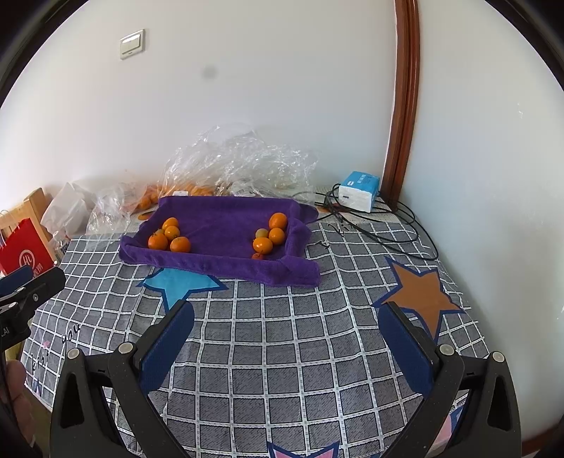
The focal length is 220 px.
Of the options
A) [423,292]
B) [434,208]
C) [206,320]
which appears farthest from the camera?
[434,208]

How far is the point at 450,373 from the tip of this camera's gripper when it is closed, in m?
0.099

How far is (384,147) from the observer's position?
0.599 m

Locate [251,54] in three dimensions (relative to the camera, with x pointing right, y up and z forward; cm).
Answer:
(-9.3, 49.1, 41.3)

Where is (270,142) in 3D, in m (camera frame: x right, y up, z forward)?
(-0.043, 0.276, 0.570)

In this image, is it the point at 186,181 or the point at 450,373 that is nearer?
the point at 450,373

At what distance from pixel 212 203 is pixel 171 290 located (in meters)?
0.248

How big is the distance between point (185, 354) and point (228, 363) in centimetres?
6.2

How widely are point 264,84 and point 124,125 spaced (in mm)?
450

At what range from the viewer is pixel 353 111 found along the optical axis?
0.530 metres

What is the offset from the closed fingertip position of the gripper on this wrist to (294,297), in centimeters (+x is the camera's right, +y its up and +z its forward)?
(1.2, -5.1, 19.5)

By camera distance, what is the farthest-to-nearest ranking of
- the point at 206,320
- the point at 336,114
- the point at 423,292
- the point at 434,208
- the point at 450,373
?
the point at 336,114, the point at 434,208, the point at 423,292, the point at 206,320, the point at 450,373

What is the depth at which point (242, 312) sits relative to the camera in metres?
0.302

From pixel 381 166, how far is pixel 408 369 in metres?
0.693

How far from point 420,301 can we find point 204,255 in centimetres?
37.0

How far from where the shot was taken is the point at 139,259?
35.8cm

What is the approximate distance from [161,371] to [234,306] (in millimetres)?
250

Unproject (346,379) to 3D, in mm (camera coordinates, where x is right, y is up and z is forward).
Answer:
(73, -170, 218)

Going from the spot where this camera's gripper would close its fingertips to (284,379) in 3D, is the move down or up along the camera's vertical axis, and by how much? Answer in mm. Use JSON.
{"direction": "down", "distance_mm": 132}

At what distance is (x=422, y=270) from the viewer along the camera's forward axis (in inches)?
14.45

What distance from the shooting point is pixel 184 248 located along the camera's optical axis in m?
0.374

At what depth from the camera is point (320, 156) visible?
1.992 ft

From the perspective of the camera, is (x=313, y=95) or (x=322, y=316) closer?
(x=322, y=316)

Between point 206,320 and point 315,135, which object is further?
point 315,135

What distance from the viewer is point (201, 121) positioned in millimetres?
513

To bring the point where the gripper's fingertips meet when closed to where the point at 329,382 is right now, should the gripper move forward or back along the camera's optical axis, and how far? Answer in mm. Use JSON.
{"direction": "forward", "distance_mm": 89}

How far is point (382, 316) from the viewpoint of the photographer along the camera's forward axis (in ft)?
0.325
